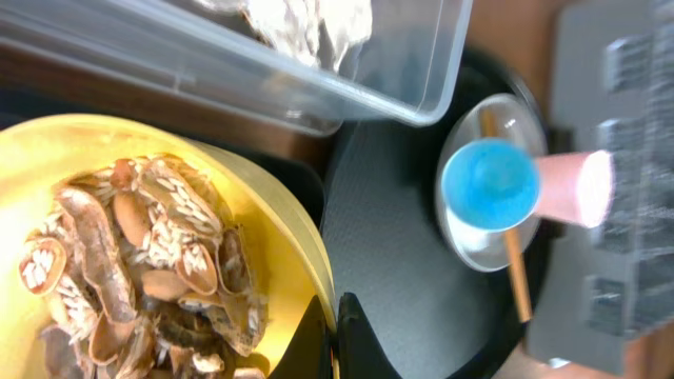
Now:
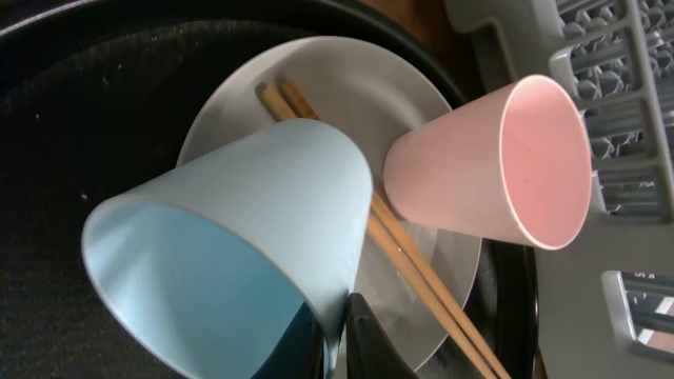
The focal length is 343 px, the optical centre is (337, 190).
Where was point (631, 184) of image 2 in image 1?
[617, 232]
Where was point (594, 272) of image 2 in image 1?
[581, 275]
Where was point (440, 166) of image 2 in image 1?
[550, 174]
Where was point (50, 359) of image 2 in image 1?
[387, 174]
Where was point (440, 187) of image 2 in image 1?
[545, 183]
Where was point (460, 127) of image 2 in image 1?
[566, 160]
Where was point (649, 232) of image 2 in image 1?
[618, 257]
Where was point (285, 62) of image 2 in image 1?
[495, 102]
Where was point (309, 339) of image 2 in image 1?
on the gripper
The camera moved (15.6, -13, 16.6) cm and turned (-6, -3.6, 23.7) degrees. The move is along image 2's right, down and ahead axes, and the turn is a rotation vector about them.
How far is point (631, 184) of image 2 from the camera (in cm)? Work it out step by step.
In image 1: (617, 232)
Lens distortion: small
With the camera's turn undone = (617, 232) rotated by (6, 3.6, -23.7) degrees = (643, 70)
Shift in y = 70 - 184 = -114 px
Pixels from centre = 70 - 190 = -120 px
Depth = (focal length · move down - pixels from centre · move ahead) / shift = (343 · (-13) - (-120) · 16.6) / (-114) = (-4459 - (-1992)) / (-114) = -2467 / (-114) = 21.6 cm
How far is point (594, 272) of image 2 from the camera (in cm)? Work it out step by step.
In image 1: (581, 275)
Lens distortion: small
With the camera's turn undone = (581, 275) rotated by (6, 3.6, -23.7) degrees = (620, 128)
Shift in y = 128 - 272 = -144 px
Pixels from centre = 128 - 190 = -62 px
Depth = (focal length · move down - pixels from centre · move ahead) / shift = (343 · (-13) - (-62) · 16.6) / (-144) = (-4459 - (-1029.2)) / (-144) = -3429.8 / (-144) = 23.8 cm
